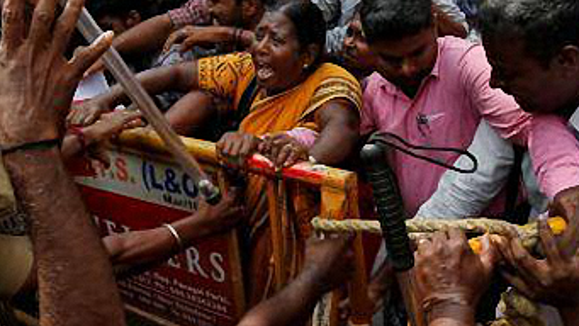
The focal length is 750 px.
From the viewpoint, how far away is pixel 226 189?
2.59 m

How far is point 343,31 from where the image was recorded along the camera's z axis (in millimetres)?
3999

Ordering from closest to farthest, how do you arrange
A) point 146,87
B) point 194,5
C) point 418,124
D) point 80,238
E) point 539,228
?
point 80,238, point 539,228, point 418,124, point 146,87, point 194,5

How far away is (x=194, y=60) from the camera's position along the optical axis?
367cm

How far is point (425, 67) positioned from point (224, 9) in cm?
137

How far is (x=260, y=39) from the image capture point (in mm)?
2993

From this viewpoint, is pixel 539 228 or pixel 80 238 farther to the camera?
pixel 539 228

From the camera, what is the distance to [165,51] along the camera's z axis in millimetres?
4007

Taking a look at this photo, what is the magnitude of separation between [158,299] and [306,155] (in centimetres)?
109

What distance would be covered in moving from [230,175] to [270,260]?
33 centimetres

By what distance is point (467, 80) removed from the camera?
8.98 feet

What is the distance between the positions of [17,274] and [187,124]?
139 cm

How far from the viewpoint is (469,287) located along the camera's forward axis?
175 cm

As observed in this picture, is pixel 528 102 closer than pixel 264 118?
Yes

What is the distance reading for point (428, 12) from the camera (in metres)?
2.75

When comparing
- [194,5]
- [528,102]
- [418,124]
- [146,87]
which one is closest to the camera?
[528,102]

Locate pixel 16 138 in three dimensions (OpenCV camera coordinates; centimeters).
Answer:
(-56, -5, 149)

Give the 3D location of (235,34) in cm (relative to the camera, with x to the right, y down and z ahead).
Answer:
(-28, -65, 380)

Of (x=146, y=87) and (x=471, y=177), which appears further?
(x=146, y=87)

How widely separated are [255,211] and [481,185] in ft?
2.52

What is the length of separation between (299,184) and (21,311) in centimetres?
174

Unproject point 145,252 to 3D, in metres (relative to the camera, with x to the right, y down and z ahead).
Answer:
(-0.48, 0.30, 2.46)

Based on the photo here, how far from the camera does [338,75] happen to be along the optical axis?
299 cm
